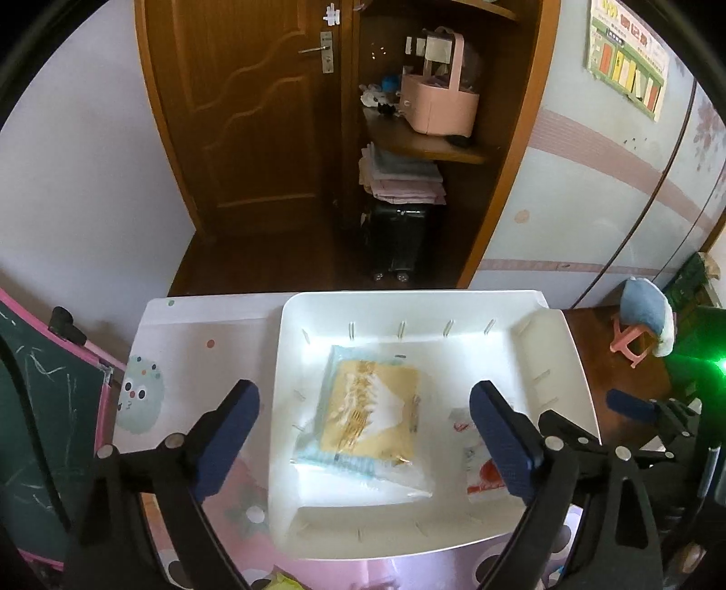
So how far is the surface at (227, 330) from the yellow pastry packet seen at (370, 410)?
0.221 metres.
The surface at (289, 513) and the yellow pastry packet seen at (370, 410): which is further from the camera?
The yellow pastry packet seen at (370, 410).
From where this photo was taken, how far away is the surface at (335, 259)?
1.324 metres.
What's the distance from my viewpoint to the surface at (289, 286)?
1.231 metres.
Range to the surface at (434, 399)?
0.301 metres.
Estimate the camera's range to the surface at (352, 289).
1.231 metres.
